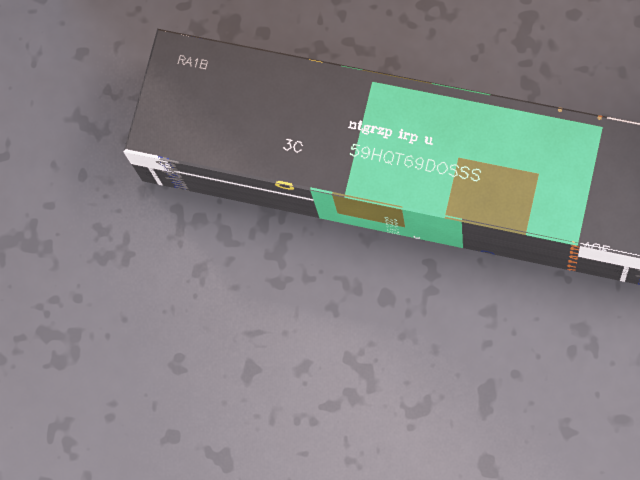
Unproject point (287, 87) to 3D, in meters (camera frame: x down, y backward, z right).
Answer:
(-0.050, -0.597, -0.011)

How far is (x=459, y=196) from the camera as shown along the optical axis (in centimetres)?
58.3

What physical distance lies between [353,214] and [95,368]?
0.332ft

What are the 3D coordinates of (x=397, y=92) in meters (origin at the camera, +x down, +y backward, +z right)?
(-0.048, -0.594, 0.025)

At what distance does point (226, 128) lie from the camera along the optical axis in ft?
1.954

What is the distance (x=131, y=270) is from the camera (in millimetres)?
623

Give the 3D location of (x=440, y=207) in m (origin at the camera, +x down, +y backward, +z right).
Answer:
(-0.010, -0.583, 0.038)

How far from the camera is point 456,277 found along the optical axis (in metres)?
0.613

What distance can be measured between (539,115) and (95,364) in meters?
0.170

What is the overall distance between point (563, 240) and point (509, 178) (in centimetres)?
2.6

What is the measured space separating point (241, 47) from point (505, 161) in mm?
95

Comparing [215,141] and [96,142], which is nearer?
[215,141]

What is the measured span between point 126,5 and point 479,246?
0.154 meters

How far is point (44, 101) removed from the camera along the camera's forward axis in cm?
64.2

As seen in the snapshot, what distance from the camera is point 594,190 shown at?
0.580 meters

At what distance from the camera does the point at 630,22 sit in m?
0.630

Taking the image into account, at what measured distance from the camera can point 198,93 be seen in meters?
0.600

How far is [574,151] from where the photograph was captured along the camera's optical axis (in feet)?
1.914

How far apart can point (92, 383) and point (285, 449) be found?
0.227 feet

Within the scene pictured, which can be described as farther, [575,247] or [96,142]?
[96,142]
